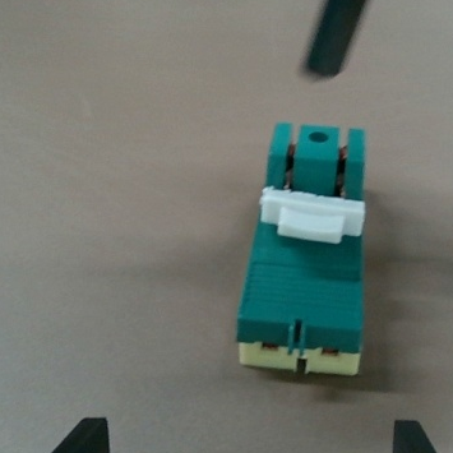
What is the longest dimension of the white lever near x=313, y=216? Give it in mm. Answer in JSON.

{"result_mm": 37}

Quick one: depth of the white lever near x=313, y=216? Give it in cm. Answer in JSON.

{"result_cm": 17.7}

